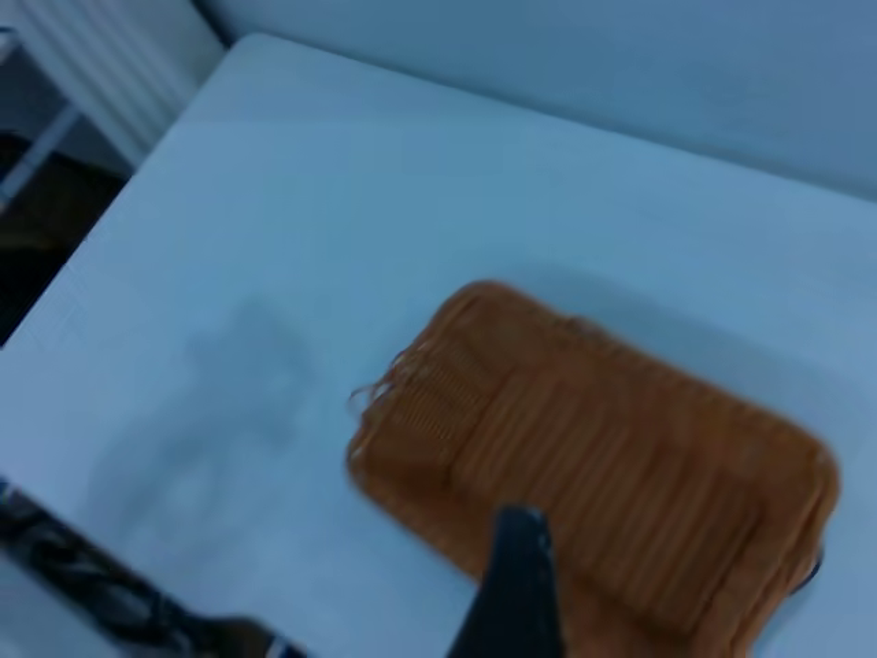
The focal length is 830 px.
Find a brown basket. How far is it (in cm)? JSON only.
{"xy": [617, 439], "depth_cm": 65.5}
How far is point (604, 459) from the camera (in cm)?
65.1
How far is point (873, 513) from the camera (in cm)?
60.9
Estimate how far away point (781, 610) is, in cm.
60.0
